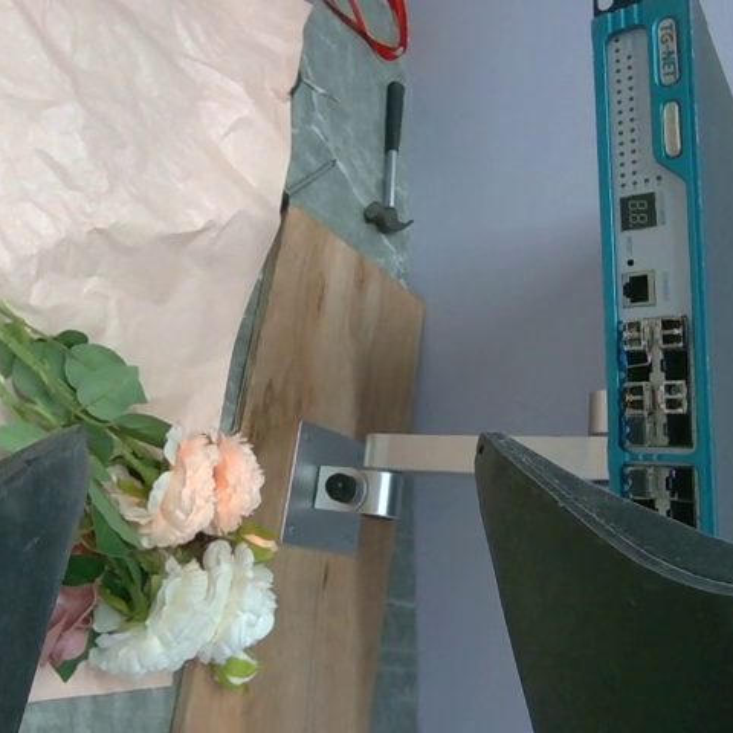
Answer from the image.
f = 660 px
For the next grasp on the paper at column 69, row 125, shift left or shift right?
left
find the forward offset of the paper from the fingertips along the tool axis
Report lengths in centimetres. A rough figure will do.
29 centimeters
